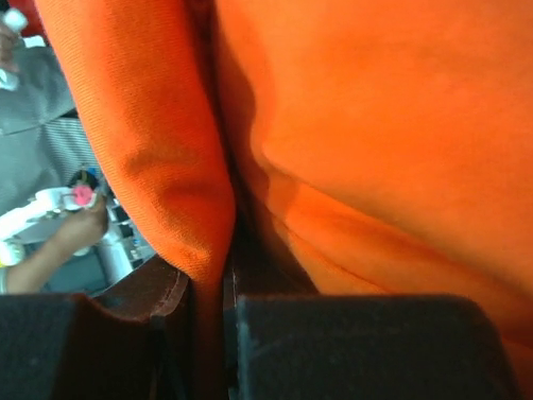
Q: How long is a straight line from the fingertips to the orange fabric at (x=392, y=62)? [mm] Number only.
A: 94
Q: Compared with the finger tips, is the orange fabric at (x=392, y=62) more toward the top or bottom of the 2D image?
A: top
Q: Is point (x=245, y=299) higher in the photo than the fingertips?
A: no
